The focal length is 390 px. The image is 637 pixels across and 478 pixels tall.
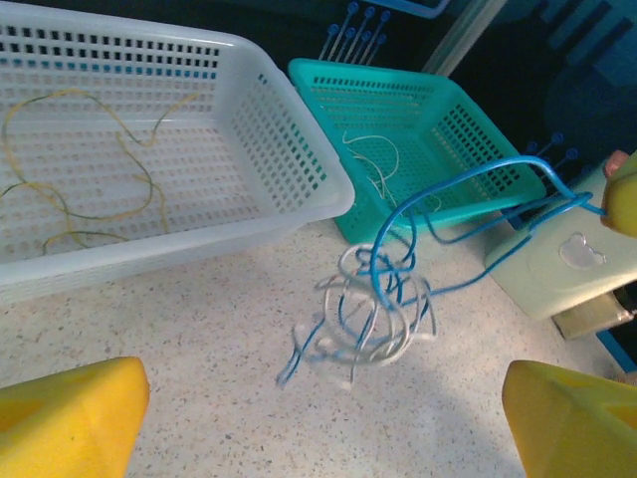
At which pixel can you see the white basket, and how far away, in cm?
(299,149), 41.5 cm

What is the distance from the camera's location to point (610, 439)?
2.40 inches

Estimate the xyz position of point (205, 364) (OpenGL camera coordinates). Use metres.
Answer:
(-0.097, -0.108, -0.330)

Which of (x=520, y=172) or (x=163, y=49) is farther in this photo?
(x=520, y=172)

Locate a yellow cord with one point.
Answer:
(100, 216)

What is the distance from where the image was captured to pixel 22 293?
0.889 ft

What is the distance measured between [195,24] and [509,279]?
1.834ft

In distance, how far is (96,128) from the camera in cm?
41.2

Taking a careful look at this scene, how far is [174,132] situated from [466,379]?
44.5 centimetres

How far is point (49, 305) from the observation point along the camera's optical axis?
1.004 feet

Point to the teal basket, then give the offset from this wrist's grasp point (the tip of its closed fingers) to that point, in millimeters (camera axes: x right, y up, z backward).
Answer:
(478, 189), offset (265, 115, -550)

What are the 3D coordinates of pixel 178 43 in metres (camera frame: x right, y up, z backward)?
(-0.150, 0.209, -0.412)

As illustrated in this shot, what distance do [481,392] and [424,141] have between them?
1.428 feet

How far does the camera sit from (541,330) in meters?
0.549

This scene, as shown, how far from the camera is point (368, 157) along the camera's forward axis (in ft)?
1.981

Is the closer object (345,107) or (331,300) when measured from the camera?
(331,300)

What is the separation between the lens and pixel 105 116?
0.418m

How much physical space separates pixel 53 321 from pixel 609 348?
0.743 m

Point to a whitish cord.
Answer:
(372,164)

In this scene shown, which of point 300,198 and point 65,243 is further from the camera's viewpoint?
point 300,198

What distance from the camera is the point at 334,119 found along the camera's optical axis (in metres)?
0.576
